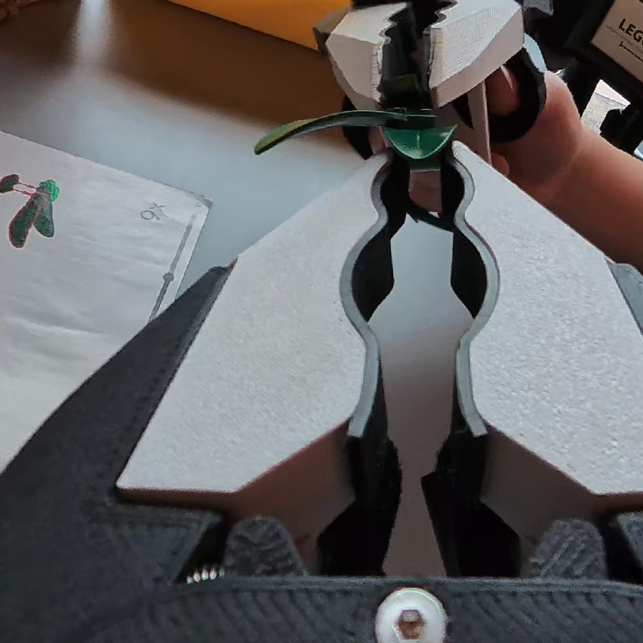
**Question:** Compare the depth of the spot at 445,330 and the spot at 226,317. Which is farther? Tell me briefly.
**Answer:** the spot at 445,330

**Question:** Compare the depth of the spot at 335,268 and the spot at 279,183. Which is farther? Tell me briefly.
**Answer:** the spot at 279,183

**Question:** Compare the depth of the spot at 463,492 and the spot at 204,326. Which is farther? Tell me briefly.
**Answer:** the spot at 463,492

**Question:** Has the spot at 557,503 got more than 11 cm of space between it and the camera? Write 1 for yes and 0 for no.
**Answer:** 0

